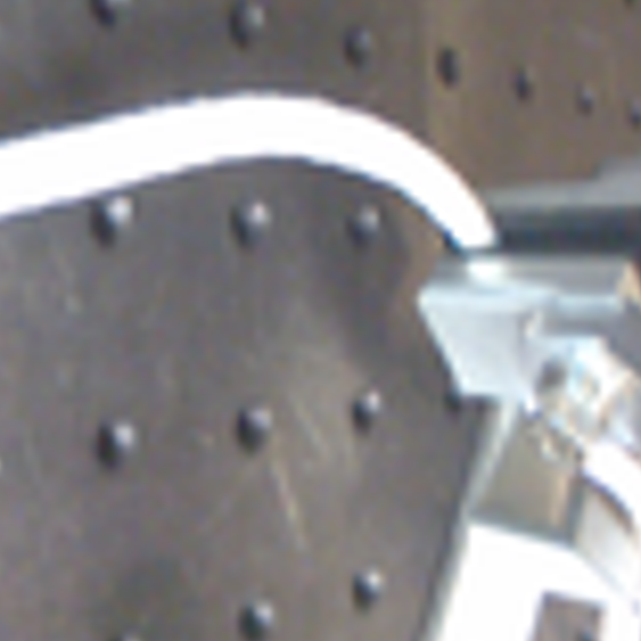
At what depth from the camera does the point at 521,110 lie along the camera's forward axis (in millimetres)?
184

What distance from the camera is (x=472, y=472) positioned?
0.174 metres

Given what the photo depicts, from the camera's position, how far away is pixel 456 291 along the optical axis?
0.431ft

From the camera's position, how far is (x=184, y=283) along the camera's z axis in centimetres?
13.1

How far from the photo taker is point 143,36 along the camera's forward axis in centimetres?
12.6

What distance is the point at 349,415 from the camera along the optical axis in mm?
153

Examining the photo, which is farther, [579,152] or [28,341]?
[579,152]

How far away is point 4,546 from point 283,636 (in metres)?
0.051

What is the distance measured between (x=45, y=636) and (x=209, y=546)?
0.095 ft

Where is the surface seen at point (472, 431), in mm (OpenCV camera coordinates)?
(31, 17, 174)

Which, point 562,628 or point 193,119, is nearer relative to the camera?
point 193,119

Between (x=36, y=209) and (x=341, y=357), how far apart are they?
0.058 meters

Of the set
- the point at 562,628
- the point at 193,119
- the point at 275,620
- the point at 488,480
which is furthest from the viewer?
the point at 562,628

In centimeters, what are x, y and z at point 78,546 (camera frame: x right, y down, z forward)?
(-3.5, 2.5, 12.0)

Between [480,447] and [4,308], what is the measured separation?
0.100 meters

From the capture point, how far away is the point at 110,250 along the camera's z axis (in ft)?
0.404

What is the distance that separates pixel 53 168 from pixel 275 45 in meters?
0.050

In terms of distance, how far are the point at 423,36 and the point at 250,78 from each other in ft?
0.139

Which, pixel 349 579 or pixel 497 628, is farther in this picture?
pixel 497 628

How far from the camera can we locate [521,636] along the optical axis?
18.1 centimetres

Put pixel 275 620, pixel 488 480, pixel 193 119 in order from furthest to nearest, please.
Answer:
1. pixel 488 480
2. pixel 275 620
3. pixel 193 119

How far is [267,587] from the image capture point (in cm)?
14.1

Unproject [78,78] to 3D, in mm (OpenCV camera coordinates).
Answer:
(-35, -26, 119)
